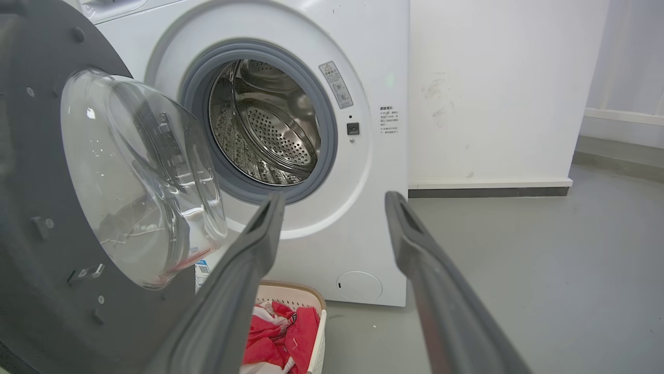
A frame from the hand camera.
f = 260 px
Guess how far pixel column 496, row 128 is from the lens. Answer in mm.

Approximately 954 mm.

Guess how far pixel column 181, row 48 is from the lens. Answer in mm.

Approximately 475 mm.

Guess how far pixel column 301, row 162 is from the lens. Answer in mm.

Approximately 946 mm.

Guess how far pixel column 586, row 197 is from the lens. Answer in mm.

Approximately 982 mm.

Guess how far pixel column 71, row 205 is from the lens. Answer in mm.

Approximately 196 mm.

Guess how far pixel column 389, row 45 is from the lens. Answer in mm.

Approximately 388 mm.

